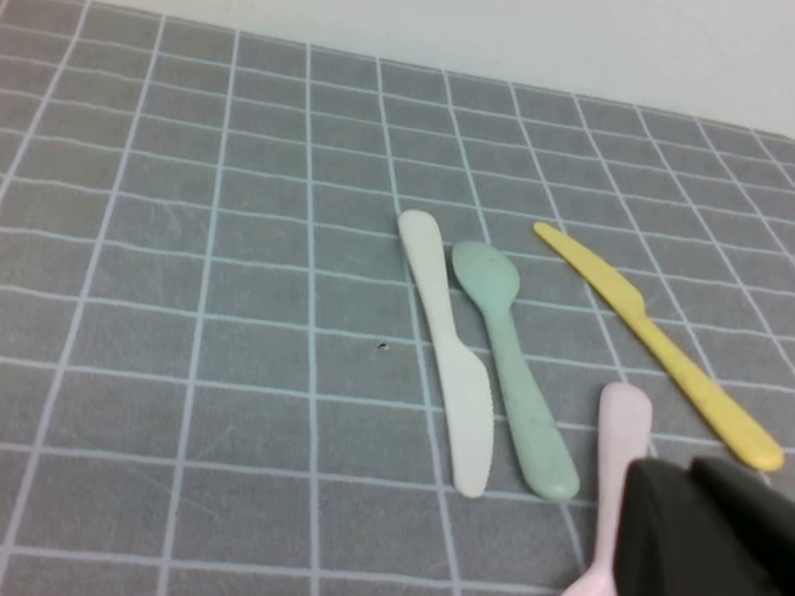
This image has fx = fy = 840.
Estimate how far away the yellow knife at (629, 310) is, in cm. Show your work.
True size ≈ 17.9 cm
Endpoints: (550, 224), (775, 469)
Size in the image = √((775 − 550)² + (469 − 224)²) = 333 px
Distance = focal length × true size ÷ size in the image = 840 × 17.9 ÷ 333 = 45.2 cm
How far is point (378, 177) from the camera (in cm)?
49.0
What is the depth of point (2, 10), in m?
0.531
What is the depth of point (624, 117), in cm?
62.7
